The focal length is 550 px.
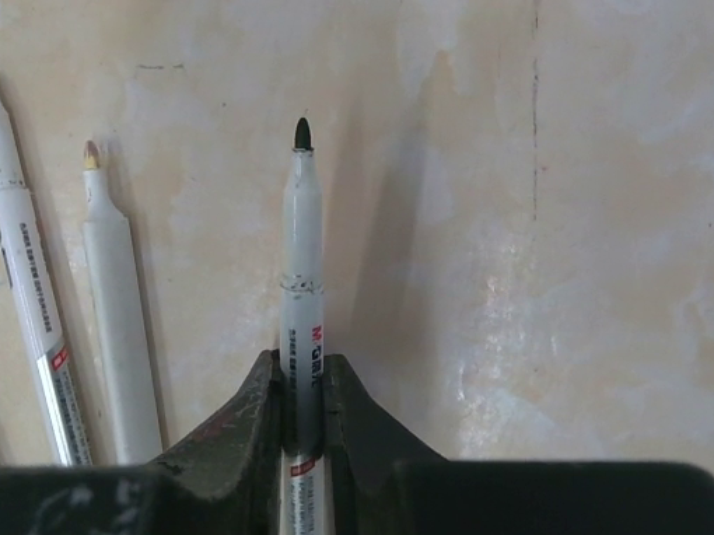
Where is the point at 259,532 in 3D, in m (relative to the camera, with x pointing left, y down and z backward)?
(0.013, 0.036, -0.072)

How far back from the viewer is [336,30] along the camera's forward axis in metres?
0.139

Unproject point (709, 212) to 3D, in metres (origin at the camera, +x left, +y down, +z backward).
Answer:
(-0.087, -0.014, -0.140)

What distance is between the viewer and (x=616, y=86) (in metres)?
0.137

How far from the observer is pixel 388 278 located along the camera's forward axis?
14.7 cm

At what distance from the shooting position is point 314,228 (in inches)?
4.72

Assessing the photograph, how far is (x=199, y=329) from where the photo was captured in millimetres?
152

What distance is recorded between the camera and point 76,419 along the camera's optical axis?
0.152m

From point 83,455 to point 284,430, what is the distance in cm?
6.8

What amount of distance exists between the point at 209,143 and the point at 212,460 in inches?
3.67

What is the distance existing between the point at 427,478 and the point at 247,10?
0.134m

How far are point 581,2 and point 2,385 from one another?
0.191 metres

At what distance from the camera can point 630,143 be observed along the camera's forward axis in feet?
0.456

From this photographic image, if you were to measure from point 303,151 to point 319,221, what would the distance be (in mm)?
16

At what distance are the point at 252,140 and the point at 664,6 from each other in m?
0.104

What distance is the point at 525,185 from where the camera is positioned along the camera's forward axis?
142 millimetres

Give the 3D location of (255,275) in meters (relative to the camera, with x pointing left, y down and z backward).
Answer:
(0.028, 0.002, -0.149)

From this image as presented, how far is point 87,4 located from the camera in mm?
142
